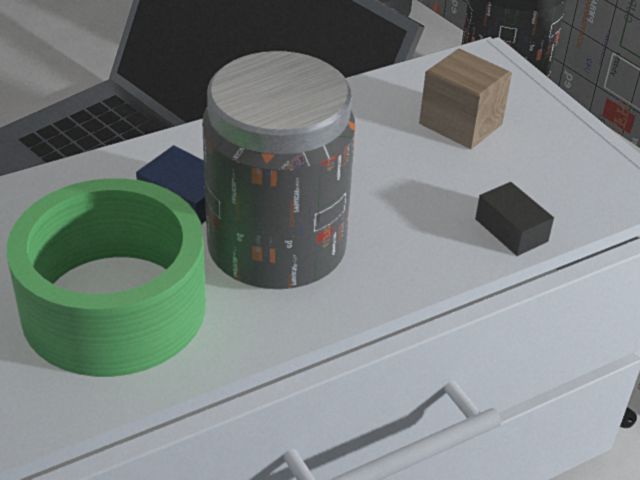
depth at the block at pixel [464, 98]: 66.5 cm
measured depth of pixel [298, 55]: 56.2 cm
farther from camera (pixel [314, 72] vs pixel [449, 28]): Pixel [449, 28]
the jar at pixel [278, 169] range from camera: 52.4 cm
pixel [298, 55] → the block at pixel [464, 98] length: 14.3 cm
